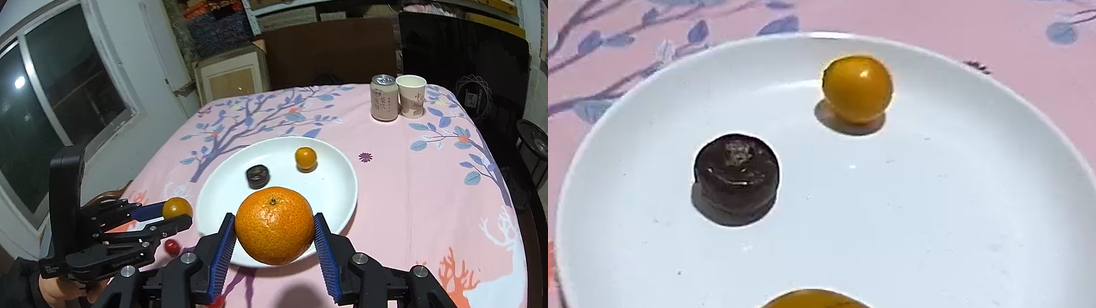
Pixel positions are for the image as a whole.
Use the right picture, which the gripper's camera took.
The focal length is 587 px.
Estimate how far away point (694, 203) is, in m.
0.28
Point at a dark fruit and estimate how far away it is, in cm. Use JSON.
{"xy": [737, 179], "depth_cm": 26.4}
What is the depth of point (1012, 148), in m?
0.31
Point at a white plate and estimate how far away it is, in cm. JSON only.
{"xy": [1036, 272], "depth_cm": 26.5}
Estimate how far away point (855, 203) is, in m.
0.29
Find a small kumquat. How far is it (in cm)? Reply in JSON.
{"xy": [859, 89], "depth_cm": 30.7}
